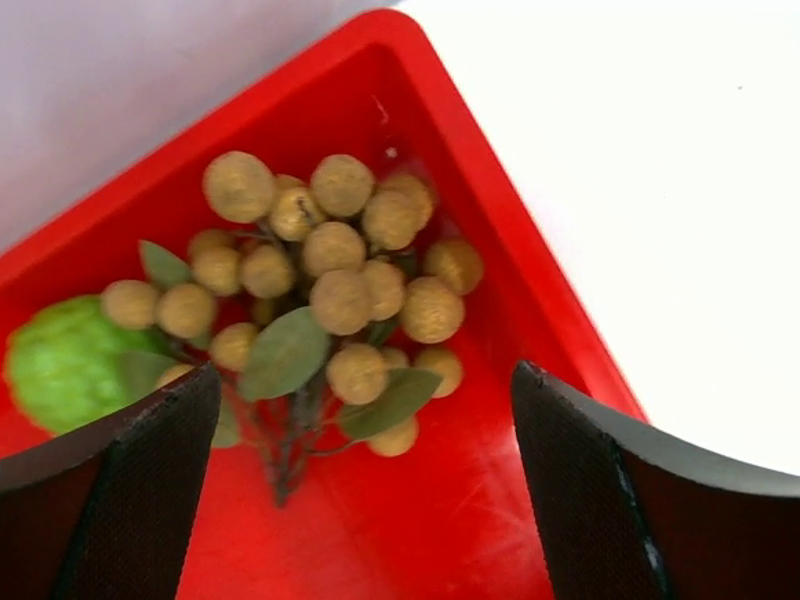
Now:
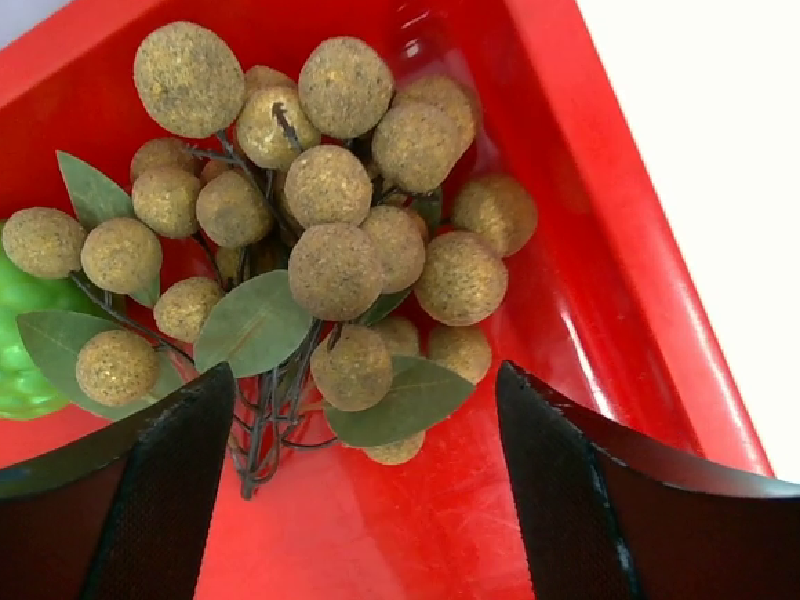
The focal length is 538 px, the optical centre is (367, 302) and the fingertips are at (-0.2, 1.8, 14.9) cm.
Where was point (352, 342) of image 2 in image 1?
[357, 351]
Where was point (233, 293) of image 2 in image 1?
[270, 327]
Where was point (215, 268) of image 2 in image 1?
[253, 318]
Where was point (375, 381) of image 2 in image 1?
[374, 377]
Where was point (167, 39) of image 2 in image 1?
[226, 161]
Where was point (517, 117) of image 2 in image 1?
[461, 199]
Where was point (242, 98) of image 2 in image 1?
[274, 196]
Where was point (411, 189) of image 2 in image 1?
[390, 248]
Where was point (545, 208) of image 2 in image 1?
[489, 260]
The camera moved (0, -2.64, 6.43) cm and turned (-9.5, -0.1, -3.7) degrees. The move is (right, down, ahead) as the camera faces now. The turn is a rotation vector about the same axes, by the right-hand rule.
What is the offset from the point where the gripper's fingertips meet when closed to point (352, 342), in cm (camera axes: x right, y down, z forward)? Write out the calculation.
In image 1: (357, 351)
Lens distortion: small
Corrected for the turn = (357, 351) rotated by (9.5, 0.1, 3.7) degrees = (358, 261)
Disparity in y = 261 - 342 = -81 px
Pixels from centre = 261 - 302 = -41 px
Depth = (focal length * move down - pixels from centre * move ahead) / disparity = (538 * (-2.64) - (-41) * 6.43) / (-81) = (-1420.32 - (-263.63)) / (-81) = -1156.69 / (-81) = 14.3 cm
Right of the camera = (x - centre x) * depth / focal length = (352 - 367) * 14.3 / 538 = -0.4 cm
Down from the camera = (y - centre y) * depth / focal length = (342 - 302) * 14.3 / 538 = 1.1 cm
From the fingertips = (right, down, depth) - fingertips = (-0.4, 1.1, 14.3) - (-0.2, 1.8, 14.9) = (-0.2, -0.7, -0.6) cm
If I closed now, would that point be between the fingertips? yes
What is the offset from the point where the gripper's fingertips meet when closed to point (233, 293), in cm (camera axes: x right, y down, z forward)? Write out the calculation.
In image 1: (270, 327)
Lens distortion: small
Corrected for the turn = (270, 327) rotated by (9.5, 0.1, 3.7) degrees = (272, 231)
Disparity in y = 231 - 293 = -62 px
Pixels from centre = 231 - 302 = -71 px
Depth = (focal length * move down - pixels from centre * move ahead) / disparity = (538 * (-2.64) - (-71) * 6.43) / (-62) = (-1420.32 - (-456.53)) / (-62) = -963.79 / (-62) = 15.5 cm
Right of the camera = (x - centre x) * depth / focal length = (233 - 367) * 15.5 / 538 = -3.9 cm
Down from the camera = (y - centre y) * depth / focal length = (293 - 302) * 15.5 / 538 = -0.3 cm
From the fingertips = (right, down, depth) - fingertips = (-3.9, -0.3, 15.5) - (-0.2, 1.8, 14.9) = (-3.7, -2.1, 0.6) cm
If I closed now, would that point be between the fingertips? no
